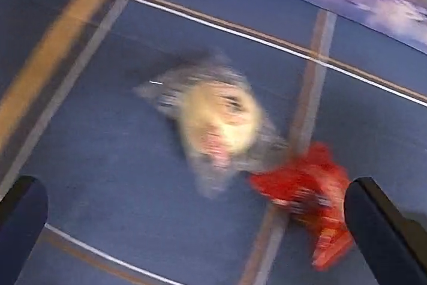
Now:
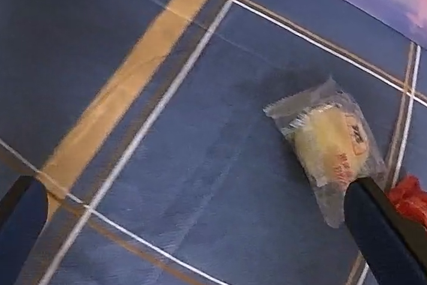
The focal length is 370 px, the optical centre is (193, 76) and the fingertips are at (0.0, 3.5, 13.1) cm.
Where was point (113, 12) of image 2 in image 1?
[17, 24]
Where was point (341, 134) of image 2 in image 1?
[213, 105]
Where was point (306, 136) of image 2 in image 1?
[181, 112]
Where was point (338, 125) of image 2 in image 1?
[209, 96]
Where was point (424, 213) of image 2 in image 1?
[318, 179]
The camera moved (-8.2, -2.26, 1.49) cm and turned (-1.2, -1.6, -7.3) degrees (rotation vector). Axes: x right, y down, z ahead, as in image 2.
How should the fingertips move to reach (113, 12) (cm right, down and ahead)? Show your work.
Match in image 1: (17, 24)
Lens distortion: too large to triangulate
Estimated depth: about 31.9 cm
Right of the camera: about -7.1 cm
Down from the camera: about -5.6 cm
Offset = (right, down, depth) - fingertips = (-7.1, -5.6, 31.9) - (0.0, 3.5, 13.1) = (-7.1, -9.1, 18.8) cm
Between the fingers? no
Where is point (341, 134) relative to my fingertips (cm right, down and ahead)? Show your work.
Match in image 1: (213, 105)
Lens distortion: too large to triangulate
Estimated depth: about 23.3 cm
Right of the camera: about 10.0 cm
Down from the camera: about 3.9 cm
Offset = (right, down, depth) - fingertips = (10.0, 3.9, 23.3) - (0.0, 3.5, 13.1) = (10.0, 0.4, 10.2) cm
Between the fingers? no
